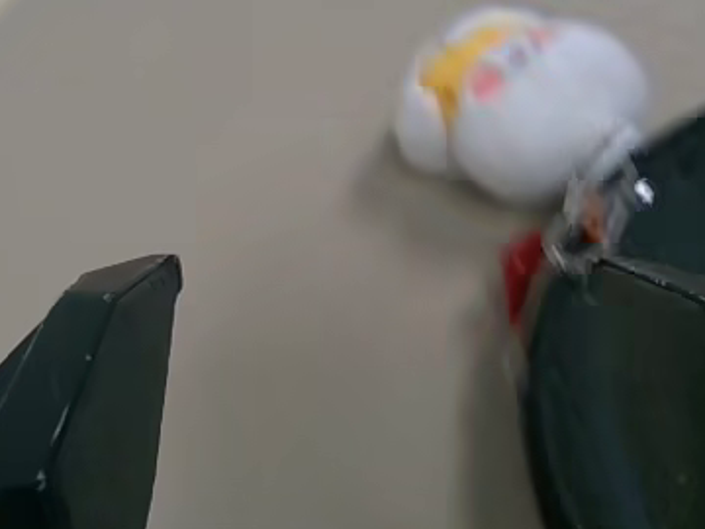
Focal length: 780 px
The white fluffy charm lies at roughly 20 cm from the camera.
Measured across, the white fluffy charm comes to 6 cm.
